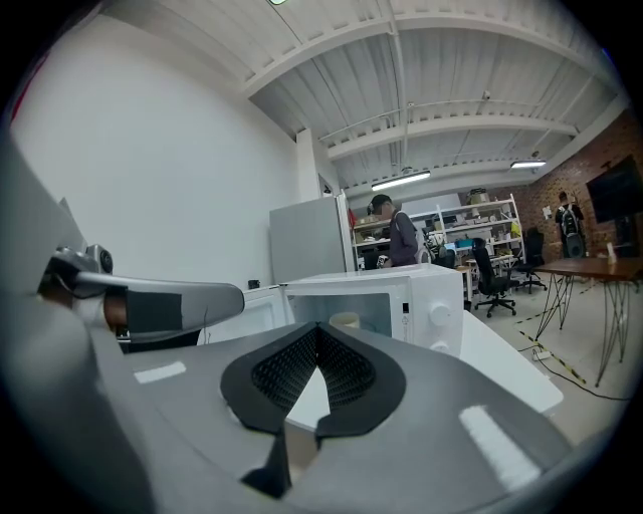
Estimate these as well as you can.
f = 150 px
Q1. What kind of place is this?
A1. It is an indoor workspace with white shelves, desks and office chairs.

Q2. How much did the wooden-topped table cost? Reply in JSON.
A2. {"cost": null, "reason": "The photo doesn't show what the table cost."}

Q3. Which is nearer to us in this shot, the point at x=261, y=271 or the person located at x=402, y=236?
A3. the point at x=261, y=271

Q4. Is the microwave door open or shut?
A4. Open

